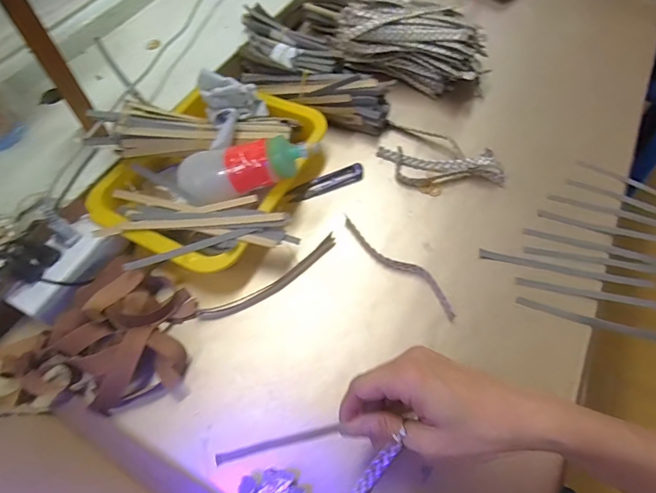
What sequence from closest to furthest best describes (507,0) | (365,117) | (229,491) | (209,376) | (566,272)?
(229,491) → (209,376) → (566,272) → (365,117) → (507,0)

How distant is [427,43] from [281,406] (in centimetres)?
47.8

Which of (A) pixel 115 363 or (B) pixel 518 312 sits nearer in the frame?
(A) pixel 115 363

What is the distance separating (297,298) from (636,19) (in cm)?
71.7

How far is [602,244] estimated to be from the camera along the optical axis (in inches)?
17.28

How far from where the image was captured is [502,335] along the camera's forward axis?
39.6cm

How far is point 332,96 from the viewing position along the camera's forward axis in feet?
1.693

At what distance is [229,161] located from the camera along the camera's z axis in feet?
1.388

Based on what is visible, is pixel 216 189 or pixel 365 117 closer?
pixel 216 189

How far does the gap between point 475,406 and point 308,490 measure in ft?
0.549

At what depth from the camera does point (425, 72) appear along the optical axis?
1.814 ft

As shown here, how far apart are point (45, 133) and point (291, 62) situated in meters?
0.346

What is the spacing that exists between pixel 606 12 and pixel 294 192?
0.634 m

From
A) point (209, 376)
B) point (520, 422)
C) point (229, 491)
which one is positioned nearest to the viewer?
point (520, 422)

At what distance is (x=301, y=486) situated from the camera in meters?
0.330

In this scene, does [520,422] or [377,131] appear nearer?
[520,422]

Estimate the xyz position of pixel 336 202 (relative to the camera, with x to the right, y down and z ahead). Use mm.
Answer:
(11, -53, 484)

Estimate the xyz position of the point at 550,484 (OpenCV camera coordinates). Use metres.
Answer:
(0.183, 0.195, 0.329)

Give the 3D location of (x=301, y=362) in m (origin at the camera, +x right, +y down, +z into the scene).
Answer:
(-0.026, 0.113, 0.389)

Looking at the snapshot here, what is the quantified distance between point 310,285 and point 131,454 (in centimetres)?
22.1

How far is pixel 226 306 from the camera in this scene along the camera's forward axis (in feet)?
1.379

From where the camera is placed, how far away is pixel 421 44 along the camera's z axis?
531 millimetres

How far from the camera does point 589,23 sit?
66.9 cm
